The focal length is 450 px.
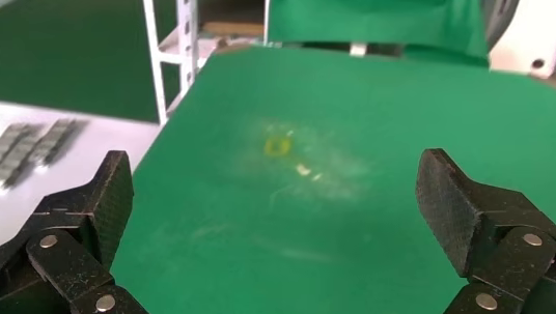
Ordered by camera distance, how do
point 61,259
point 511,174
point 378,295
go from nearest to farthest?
point 61,259, point 378,295, point 511,174

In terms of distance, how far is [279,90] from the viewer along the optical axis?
2.319 feet

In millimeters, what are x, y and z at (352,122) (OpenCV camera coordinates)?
(104, -50, 656)

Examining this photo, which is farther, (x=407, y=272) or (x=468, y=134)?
(x=468, y=134)

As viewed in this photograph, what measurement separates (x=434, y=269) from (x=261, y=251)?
0.173 meters

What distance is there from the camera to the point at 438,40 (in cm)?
129.3

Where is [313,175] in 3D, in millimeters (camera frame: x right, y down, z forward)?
(42, 22, 563)

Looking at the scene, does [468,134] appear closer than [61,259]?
No

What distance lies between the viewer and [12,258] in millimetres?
100

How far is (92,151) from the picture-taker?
69.8cm

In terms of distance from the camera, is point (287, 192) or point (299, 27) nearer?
point (287, 192)

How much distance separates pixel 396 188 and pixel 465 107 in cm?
23.5

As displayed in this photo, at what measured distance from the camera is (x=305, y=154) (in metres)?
0.591

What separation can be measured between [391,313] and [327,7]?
1.057m

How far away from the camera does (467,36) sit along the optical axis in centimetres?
125.7

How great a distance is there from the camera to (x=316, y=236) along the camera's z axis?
49.2 cm

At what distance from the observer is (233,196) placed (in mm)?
522

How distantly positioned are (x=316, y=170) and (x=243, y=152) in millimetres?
97

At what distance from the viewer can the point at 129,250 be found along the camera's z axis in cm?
44.6

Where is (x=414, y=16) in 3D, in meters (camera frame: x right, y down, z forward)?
(0.380, -0.398, 1.280)

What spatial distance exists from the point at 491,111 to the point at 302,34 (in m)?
0.770

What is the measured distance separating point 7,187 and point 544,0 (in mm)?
1858

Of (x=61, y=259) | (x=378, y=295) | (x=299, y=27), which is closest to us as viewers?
(x=61, y=259)
